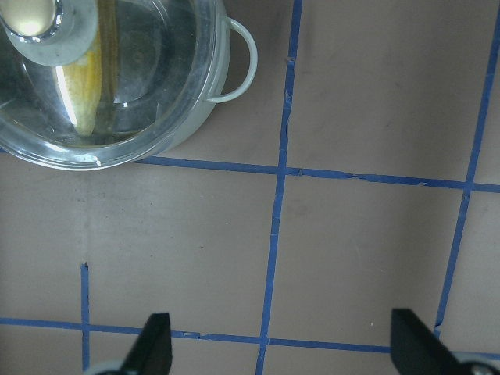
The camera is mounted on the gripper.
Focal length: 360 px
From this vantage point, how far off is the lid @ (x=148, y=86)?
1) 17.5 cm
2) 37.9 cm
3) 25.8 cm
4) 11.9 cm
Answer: 2) 37.9 cm
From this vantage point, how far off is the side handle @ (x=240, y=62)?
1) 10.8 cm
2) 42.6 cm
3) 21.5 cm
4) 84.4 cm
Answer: 2) 42.6 cm
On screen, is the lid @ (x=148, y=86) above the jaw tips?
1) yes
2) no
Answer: 1) yes
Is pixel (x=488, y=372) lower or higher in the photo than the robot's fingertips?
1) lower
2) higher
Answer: 1) lower
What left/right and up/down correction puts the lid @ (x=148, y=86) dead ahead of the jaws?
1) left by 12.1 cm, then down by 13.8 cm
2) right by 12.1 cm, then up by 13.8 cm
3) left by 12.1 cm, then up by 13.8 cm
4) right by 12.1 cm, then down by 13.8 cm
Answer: 3) left by 12.1 cm, then up by 13.8 cm
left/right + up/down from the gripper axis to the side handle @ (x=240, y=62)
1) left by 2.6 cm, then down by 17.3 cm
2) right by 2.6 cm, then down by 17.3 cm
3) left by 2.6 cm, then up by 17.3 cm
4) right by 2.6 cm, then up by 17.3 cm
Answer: 3) left by 2.6 cm, then up by 17.3 cm
